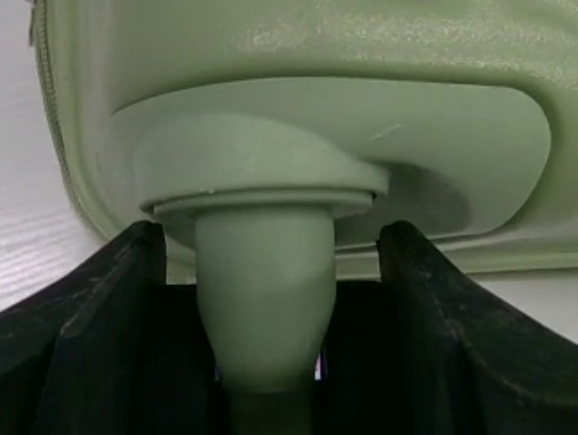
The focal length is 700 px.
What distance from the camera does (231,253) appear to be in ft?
0.39

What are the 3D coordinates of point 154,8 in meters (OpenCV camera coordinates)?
(-0.023, -0.036, 0.119)

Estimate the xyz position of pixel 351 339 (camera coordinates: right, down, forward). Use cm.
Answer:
(1.1, 2.1, 12.2)

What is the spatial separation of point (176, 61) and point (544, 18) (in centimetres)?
6.8

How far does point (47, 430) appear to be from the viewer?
0.258ft

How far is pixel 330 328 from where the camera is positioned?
12.6 cm

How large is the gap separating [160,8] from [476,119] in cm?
6.0

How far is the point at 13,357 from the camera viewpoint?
0.08m

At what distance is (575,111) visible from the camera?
129 millimetres

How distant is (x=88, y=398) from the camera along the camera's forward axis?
0.09 meters

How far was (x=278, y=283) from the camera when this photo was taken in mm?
120

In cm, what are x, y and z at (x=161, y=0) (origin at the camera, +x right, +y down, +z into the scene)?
(-2.2, -3.8, 11.9)

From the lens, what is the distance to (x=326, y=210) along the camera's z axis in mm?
126

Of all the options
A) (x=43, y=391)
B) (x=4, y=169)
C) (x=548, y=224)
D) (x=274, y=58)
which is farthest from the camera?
(x=4, y=169)

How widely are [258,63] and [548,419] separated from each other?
3.22 inches

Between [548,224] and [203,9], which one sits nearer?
[203,9]

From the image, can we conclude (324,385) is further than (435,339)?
Yes

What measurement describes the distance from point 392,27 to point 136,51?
0.147 ft

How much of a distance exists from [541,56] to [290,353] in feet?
0.23

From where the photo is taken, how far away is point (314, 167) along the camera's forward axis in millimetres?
120

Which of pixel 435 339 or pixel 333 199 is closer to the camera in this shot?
pixel 435 339

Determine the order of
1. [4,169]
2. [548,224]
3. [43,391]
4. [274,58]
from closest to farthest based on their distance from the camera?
[43,391]
[274,58]
[548,224]
[4,169]
